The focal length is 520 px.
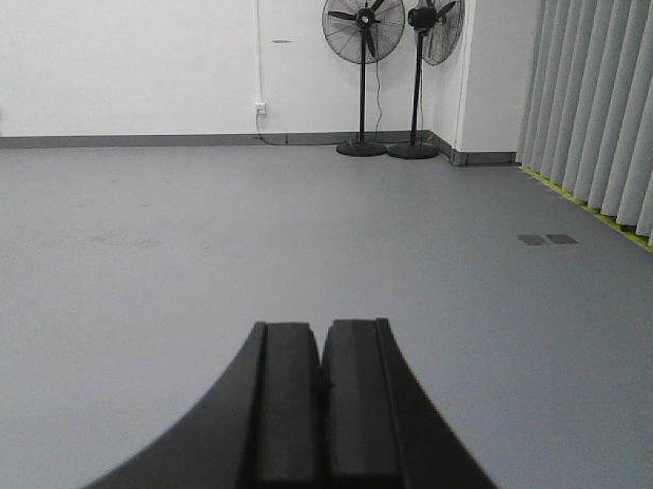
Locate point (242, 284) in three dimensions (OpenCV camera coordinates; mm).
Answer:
(-328, 153, 2036)

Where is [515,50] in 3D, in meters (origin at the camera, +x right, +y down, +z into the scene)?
(1.173, -1.213, 3.256)

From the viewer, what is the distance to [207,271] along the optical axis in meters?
2.130

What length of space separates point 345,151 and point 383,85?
598 mm

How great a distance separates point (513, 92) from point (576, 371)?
2.287 m

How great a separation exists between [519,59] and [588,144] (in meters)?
0.877

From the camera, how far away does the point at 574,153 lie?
9.327ft

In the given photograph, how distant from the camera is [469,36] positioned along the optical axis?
3.223 m

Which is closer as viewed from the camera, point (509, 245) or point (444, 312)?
point (444, 312)

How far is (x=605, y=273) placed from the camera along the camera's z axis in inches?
84.18

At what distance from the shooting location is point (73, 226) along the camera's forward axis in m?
2.572

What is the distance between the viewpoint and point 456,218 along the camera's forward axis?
2.677 metres

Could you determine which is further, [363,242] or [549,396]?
[363,242]

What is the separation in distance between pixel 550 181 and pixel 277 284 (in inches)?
78.74

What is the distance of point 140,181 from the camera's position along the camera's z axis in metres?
3.218

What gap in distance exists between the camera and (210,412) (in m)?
0.100

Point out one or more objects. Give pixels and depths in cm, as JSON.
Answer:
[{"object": "white wall", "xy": [132, 58], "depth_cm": 379.9}, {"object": "bare grey floor", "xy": [153, 228], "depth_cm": 254.7}, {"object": "wall socket", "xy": [260, 106], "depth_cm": 397.9}]

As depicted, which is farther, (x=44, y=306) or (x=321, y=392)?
(x=44, y=306)
